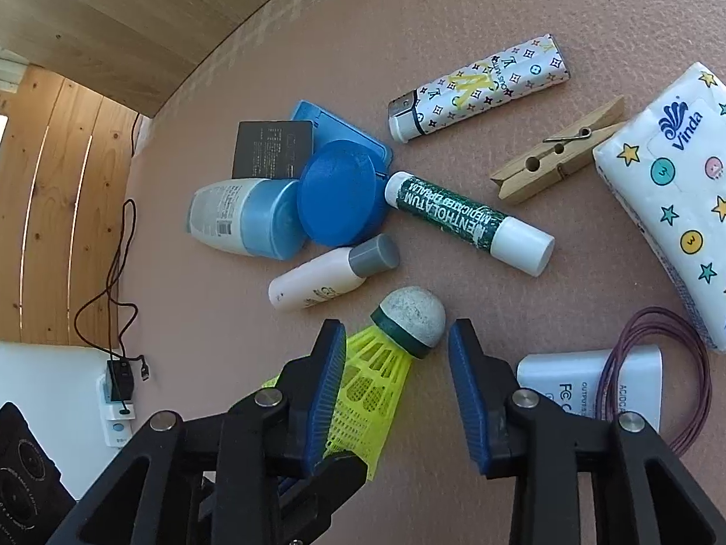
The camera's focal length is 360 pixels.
distance between the tissue pack seen at <673, 191> and the small pink bottle seen at <340, 270>: 129 mm.
the small pink bottle seen at <340, 270> grip opening: 19 mm.
farther one between the small pink bottle seen at <340, 270> and the tissue pack seen at <673, 191>: The small pink bottle.
